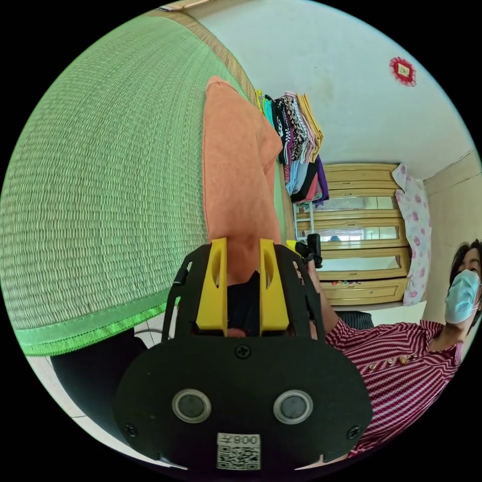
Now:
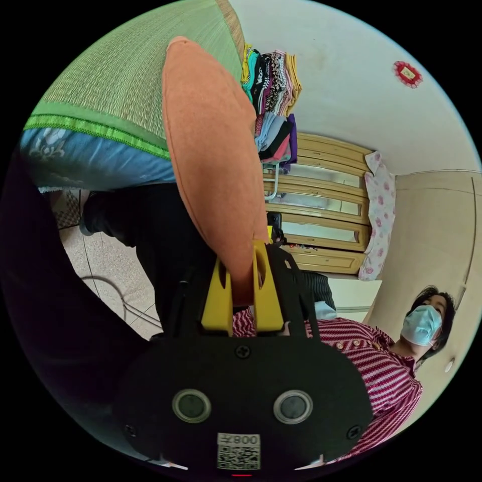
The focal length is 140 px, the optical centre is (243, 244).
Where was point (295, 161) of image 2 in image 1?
[327, 197]
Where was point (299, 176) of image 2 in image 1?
[333, 211]
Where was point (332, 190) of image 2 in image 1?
[367, 218]
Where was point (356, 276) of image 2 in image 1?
[401, 303]
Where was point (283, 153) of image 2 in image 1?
[314, 193]
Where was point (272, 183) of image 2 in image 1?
[308, 222]
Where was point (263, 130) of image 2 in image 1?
[292, 175]
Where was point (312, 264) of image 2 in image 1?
[356, 299]
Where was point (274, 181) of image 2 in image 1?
[310, 220]
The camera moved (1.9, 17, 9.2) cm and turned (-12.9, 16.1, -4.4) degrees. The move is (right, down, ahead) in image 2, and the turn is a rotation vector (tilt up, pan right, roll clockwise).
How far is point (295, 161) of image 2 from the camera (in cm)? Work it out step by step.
Same point in image 1: (327, 197)
Lens distortion: too large to triangulate
Estimated depth ≈ 147.8 cm
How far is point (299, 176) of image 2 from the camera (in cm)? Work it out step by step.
Same point in image 1: (333, 211)
Lens distortion: too large to triangulate
Estimated depth ≈ 179.6 cm
